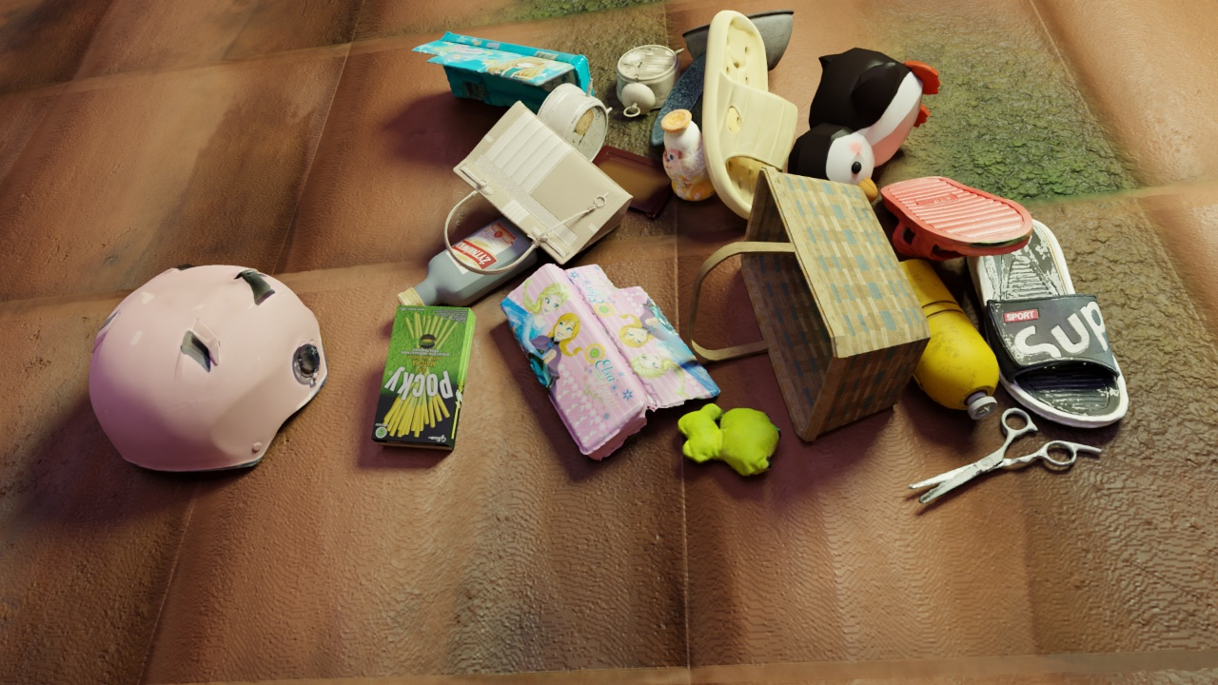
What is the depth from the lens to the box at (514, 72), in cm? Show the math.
Opposite edges: (413, 49), (591, 80)
Actual size parallel to the image plane ≈ 23.9 cm
Apparent size = √((591 - 413)² + (80 - 49)²) = 181 px
Focal length ≈ 870 px
Depth = focal length · actual size / apparent size = 870 · 23.9 / 181 = 114.9 cm
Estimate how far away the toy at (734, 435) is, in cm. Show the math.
Opposite edges: (678, 422), (775, 450)
Actual size parallel to the image plane ≈ 9.6 cm
Apparent size = √((775 - 678)² + (450 - 422)²) = 101 px
Depth = focal length · actual size / apparent size = 870 · 9.6 / 101 = 82.7 cm
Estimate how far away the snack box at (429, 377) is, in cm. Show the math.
Opposite edges: (436, 306), (412, 447)
Actual size parallel to the image plane ≈ 14.9 cm
Apparent size = √((436 - 412)² + (447 - 306)²) = 143 px
Depth = focal length · actual size / apparent size = 870 · 14.9 / 143 = 90.7 cm
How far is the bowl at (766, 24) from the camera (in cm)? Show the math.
Opposite edges: (685, 46), (792, 32)
Actual size parallel to the image plane ≈ 14.0 cm
Apparent size = √((792 - 685)² + (46 - 32)²) = 108 px
Depth = focal length · actual size / apparent size = 870 · 14.0 / 108 = 112.8 cm
